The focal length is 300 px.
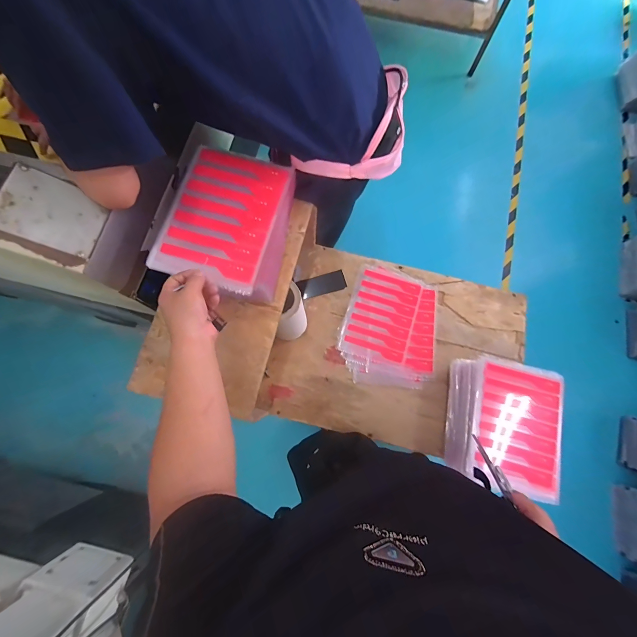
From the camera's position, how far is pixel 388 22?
1.719m

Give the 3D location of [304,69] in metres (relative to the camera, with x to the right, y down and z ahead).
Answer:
(-0.020, -0.356, 0.429)

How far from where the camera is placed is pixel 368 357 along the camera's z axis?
804 millimetres

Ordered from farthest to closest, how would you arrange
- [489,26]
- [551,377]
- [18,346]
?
[489,26] → [18,346] → [551,377]

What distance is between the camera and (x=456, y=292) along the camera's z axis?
0.853 m

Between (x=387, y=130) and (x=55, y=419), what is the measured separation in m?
1.629

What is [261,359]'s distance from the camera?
0.602 m

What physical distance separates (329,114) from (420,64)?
1.933 m

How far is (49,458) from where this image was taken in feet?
3.953

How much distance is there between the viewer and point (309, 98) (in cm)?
45.5

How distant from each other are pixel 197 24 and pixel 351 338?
2.133 feet

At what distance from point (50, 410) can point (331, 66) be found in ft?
5.300

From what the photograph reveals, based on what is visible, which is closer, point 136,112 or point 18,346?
point 136,112

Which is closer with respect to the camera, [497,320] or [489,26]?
[497,320]

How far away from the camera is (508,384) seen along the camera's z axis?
676 mm

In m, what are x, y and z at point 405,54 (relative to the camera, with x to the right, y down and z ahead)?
(0.532, -1.605, 1.827)

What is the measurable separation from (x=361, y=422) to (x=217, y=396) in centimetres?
47.4

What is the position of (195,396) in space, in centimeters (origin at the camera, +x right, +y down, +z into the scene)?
(-15.4, 9.7, 37.6)

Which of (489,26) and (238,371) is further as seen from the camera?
(489,26)

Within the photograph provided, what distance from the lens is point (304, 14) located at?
40.9cm

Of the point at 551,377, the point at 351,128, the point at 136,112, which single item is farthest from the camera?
the point at 551,377

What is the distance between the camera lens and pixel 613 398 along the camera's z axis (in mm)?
1616

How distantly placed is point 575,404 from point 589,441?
53.0 centimetres
